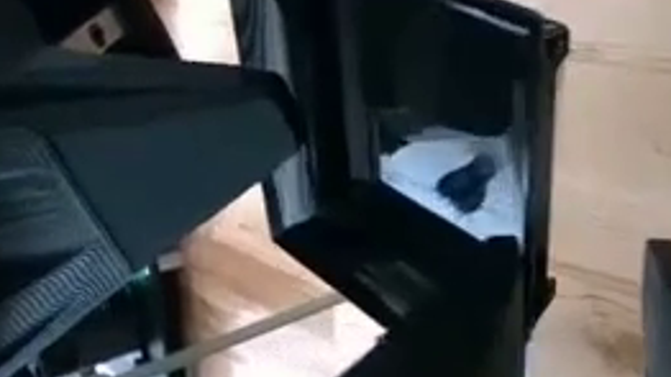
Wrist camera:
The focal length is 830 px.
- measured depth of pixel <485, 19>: 11 cm.
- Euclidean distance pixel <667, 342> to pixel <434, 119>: 5 cm.
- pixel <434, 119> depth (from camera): 13 cm.
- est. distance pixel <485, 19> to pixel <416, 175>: 3 cm.
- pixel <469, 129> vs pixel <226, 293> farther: Pixel <226, 293>.
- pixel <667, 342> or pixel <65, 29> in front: Pixel <667, 342>.
